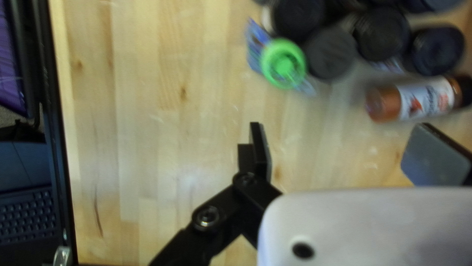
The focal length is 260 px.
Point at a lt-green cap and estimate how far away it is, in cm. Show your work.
Pixel: (282, 57)
Edge pixels: (266, 46), (302, 82)
Apparent span = √((302 − 266)² + (82 − 46)²) = 51 px
Actual span ≈ 3.7 cm
Depth = focal length × actual span / apparent span = 260 × 3.7 / 51 = 18.9 cm
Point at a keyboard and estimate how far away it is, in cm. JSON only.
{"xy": [28, 217], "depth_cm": 62.5}
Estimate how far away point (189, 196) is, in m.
0.392
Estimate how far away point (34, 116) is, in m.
0.333
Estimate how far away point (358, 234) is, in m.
0.073
